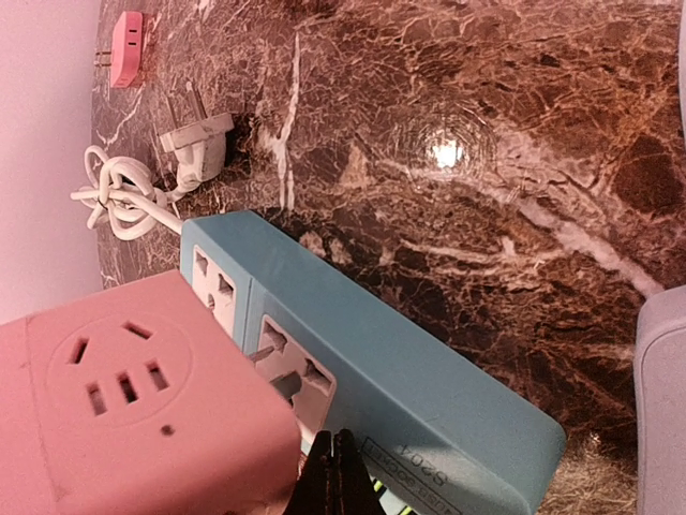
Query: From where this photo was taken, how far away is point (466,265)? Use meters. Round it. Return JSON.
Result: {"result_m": 0.09}
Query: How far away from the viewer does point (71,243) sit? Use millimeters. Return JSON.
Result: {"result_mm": 487}
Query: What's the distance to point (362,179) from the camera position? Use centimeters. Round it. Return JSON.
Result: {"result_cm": 11}
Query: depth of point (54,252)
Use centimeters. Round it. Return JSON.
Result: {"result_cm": 47}
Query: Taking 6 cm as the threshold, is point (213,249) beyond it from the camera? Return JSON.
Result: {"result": true}
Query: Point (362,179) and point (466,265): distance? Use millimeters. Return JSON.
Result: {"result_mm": 43}
